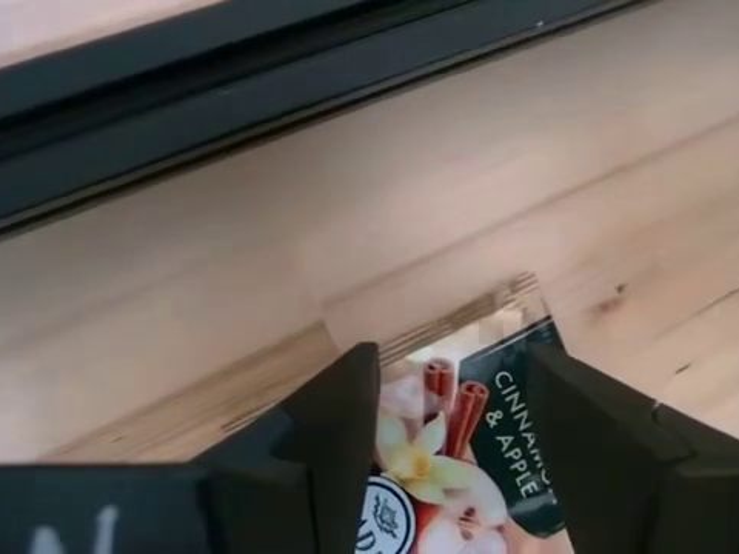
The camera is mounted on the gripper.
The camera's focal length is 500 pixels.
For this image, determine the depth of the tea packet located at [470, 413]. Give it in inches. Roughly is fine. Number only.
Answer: 4
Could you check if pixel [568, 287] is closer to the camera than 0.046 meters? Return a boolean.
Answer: false
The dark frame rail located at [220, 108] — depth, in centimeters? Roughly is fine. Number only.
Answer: 9
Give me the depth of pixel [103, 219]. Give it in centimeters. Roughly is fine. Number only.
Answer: 9
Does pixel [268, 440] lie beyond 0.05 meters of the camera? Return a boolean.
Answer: true
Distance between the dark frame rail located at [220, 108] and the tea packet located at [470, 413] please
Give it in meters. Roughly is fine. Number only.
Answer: 0.08
